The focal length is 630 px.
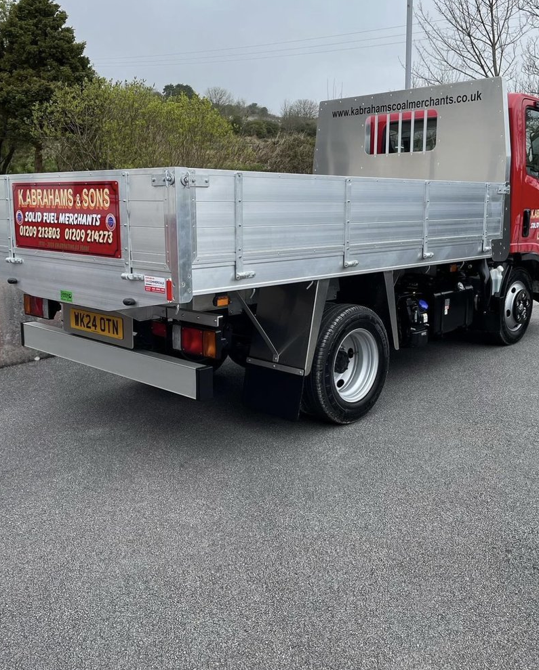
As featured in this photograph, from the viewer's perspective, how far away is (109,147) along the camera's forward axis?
12909 millimetres

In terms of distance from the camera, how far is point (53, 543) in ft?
10.4

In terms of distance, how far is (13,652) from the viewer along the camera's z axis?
2.43 meters

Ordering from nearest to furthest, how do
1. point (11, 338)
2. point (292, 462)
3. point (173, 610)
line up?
point (173, 610)
point (292, 462)
point (11, 338)

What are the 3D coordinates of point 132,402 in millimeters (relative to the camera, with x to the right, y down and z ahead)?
(-1118, 546, 5225)

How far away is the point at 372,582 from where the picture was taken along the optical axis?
286cm

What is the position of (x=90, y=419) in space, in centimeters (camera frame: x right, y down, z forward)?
(-135, 64, 483)

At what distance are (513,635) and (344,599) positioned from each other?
2.22ft

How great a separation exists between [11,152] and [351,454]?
3135cm

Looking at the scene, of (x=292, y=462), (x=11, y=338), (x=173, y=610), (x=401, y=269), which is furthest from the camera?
(x=11, y=338)

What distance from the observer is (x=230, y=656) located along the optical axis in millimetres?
2394

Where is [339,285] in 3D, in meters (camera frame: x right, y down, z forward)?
(0.52, -0.37, 4.66)

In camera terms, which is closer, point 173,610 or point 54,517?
point 173,610

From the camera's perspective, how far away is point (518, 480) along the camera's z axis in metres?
3.84

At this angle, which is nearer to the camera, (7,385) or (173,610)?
(173,610)

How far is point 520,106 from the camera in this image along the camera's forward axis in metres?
6.13

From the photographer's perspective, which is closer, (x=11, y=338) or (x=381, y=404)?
(x=381, y=404)

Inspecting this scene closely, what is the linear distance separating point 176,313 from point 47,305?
1.37 m

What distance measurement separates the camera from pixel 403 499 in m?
3.61

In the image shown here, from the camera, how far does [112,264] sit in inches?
140

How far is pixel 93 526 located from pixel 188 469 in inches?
31.8

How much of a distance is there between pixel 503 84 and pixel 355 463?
4.04 m

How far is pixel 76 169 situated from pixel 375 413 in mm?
11287
